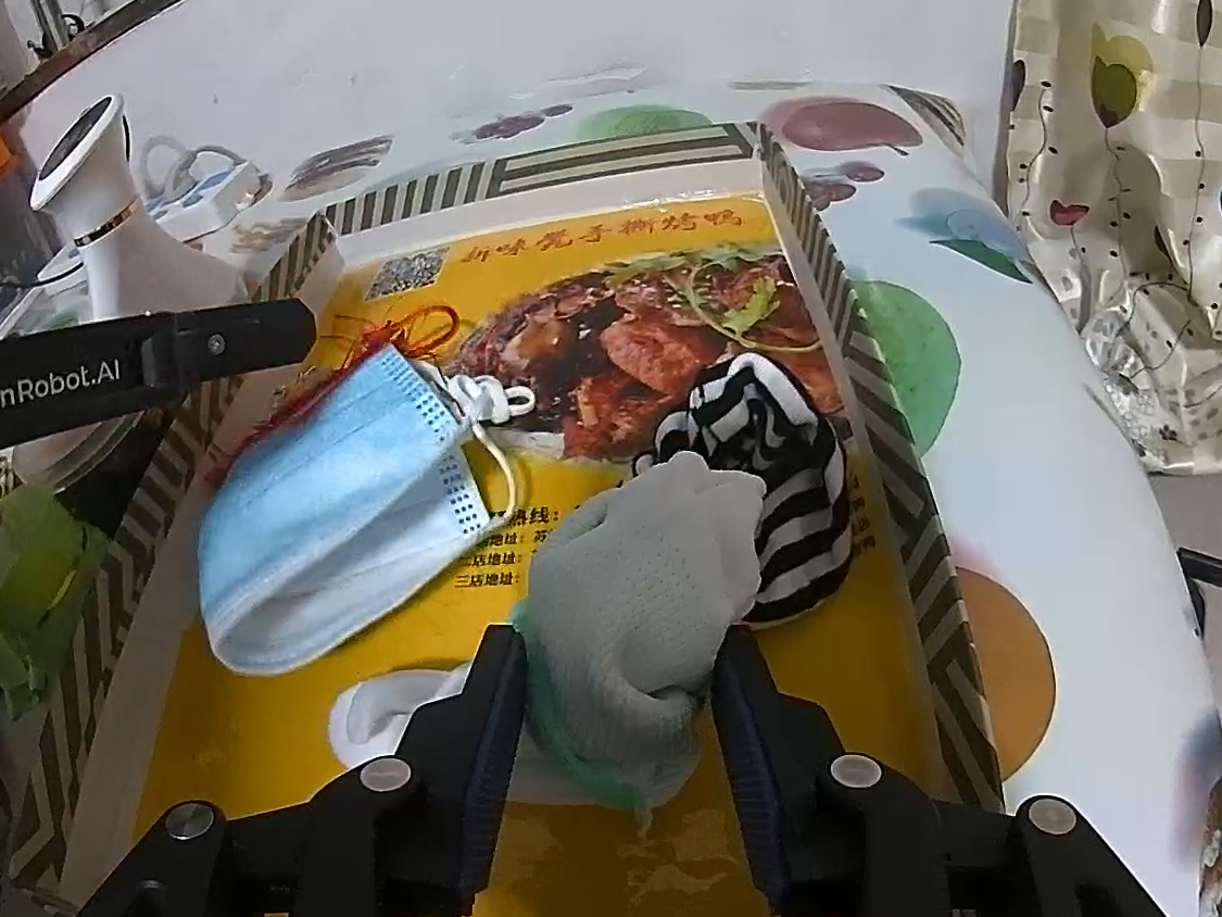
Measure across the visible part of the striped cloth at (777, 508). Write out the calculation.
Actual span ~ 5.9 cm
Edges: (690, 391), (837, 590)
Span in pixels = sqrt((837 - 690)**2 + (590 - 391)**2) = 247 px
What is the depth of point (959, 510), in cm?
16.4
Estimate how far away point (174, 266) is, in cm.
22.8
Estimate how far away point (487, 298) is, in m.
0.263
